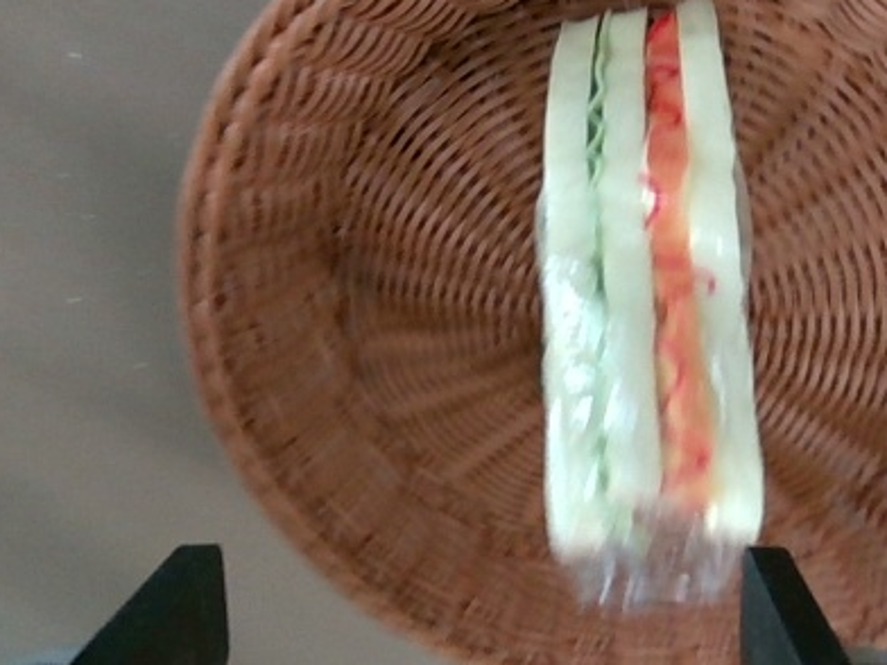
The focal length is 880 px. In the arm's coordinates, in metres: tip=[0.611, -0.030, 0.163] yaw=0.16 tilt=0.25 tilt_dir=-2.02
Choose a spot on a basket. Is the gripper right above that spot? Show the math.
Basket: at (372, 288)
Spot straight below the gripper: (533, 423)
Gap right in the image: about -0.075 m
Gap up in the image: about -0.008 m (measured in the arm's xy plane; from this camera angle, the point appears above the landing spot)
Image right, in the arm's axes = (cos(yaw), sin(yaw)) = (cos(0.16), sin(0.16)) = (0.987, 0.159)
Image up, in the arm's axes = (-sin(yaw), cos(yaw)) = (-0.159, 0.987)
Move = gap right * image right + gap up * image up = -0.075 * (0.987, 0.159) + (-0.008) * (-0.159, 0.987) = (-0.073, -0.020) m
New position = tip + move = (0.611, -0.030) + (-0.073, -0.020) = (0.538, -0.050) m
Length of the move = sqrt((-0.073)^2 + (-0.020)^2) = 0.076 m
Lined up (within 0.02 m)? 0.076 >= 0.02, so no
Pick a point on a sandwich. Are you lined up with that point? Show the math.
Sandwich: at (646, 288)
Spot straight below the gripper: (533, 423)
Gap right in the image: about 0.026 m
Gap up in the image: about 0.028 m
Image right, in the arm's axes = (cos(yaw), sin(yaw)) = (cos(0.16), sin(0.16)) = (0.987, 0.159)
Image up, in the arm's axes = (-sin(yaw), cos(yaw)) = (-0.159, 0.987)
Move = gap right * image right + gap up * image up = 0.026 * (0.987, 0.159) + 0.028 * (-0.159, 0.987) = (0.021, 0.032) m
New position = tip + move = (0.611, -0.030) + (0.021, 0.032) = (0.632, 0.002) m
Length of the move = sqrt(0.021^2 + 0.032^2) = 0.038 m
Lined up (within 0.02 m)? 0.038 >= 0.02, so no
